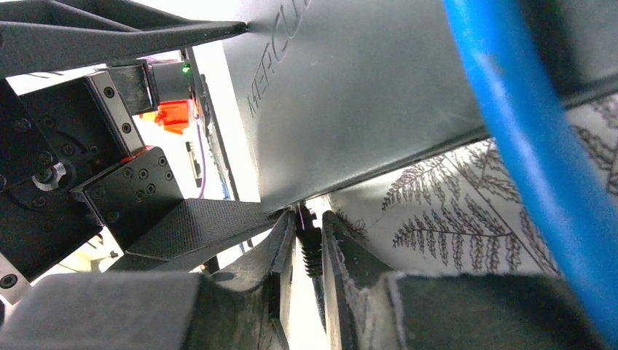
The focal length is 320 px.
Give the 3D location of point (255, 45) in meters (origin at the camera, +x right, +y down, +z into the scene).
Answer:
(-0.021, -0.050, 0.118)

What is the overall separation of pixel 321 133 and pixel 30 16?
0.129 metres

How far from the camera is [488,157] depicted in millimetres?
68

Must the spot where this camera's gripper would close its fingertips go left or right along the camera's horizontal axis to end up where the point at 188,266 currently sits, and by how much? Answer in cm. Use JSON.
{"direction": "left", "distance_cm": 6.0}

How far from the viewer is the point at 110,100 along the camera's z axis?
0.164 metres

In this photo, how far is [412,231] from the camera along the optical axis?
0.098 metres

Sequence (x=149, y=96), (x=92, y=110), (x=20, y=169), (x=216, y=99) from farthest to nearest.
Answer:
(x=149, y=96)
(x=216, y=99)
(x=92, y=110)
(x=20, y=169)

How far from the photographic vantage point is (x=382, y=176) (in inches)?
4.17

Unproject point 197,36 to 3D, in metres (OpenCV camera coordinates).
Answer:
(-0.043, -0.053, 0.116)

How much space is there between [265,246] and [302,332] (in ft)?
0.592

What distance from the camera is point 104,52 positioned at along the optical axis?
0.353 ft

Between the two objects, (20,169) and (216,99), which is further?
(216,99)

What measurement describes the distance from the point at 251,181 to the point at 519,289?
0.285 meters

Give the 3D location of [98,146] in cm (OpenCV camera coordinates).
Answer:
(-11.5, -1.7, 16.7)

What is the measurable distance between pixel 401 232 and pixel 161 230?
13.8 cm

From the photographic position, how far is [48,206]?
0.484 feet

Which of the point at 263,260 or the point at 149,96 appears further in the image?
the point at 149,96

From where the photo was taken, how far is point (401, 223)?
0.102m

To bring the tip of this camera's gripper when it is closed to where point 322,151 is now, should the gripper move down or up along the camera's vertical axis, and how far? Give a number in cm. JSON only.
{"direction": "up", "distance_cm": 2.6}

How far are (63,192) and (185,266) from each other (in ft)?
0.229

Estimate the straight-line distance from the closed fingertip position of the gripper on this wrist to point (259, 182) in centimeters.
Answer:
3.0

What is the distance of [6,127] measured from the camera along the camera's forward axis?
0.397 feet

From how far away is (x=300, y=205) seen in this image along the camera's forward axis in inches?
5.39

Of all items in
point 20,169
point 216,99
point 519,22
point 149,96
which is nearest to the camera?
point 519,22

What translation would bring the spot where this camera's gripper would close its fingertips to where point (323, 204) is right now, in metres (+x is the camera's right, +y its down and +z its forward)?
(0.007, -0.006, 0.007)
